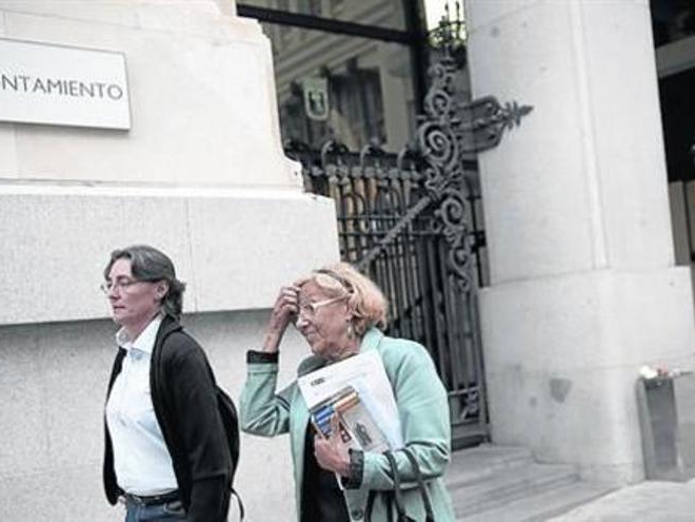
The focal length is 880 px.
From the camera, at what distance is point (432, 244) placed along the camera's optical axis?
841 centimetres

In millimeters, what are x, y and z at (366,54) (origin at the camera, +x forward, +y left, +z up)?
(13035, -289, 3069)

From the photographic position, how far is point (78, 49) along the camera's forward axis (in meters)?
5.18

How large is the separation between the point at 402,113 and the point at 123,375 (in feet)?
35.1

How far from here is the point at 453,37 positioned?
1053 centimetres

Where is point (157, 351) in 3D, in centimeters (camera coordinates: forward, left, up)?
(311, 68, -32)

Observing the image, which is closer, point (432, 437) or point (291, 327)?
point (432, 437)

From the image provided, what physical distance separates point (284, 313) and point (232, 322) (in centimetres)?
263

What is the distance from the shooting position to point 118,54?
5342mm

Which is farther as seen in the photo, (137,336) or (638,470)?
(638,470)

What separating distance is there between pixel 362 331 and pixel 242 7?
934 cm

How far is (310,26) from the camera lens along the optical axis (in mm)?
12238

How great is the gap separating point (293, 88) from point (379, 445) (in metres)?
10.0

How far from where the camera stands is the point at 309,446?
117 inches

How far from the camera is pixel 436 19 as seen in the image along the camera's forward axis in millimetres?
11027

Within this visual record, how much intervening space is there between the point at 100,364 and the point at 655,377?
15.4 feet

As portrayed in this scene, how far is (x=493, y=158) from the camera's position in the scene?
8.19 metres

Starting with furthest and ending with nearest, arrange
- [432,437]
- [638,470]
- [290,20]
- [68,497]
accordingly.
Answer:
[290,20] > [638,470] > [68,497] > [432,437]

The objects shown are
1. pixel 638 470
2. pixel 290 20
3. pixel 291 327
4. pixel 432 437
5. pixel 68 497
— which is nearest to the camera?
pixel 432 437

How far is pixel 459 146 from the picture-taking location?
27.6ft

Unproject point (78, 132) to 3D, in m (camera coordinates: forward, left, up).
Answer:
(5.19, 1.60, 0.76)

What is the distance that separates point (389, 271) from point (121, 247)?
3453 mm

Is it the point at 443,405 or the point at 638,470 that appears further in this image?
the point at 638,470
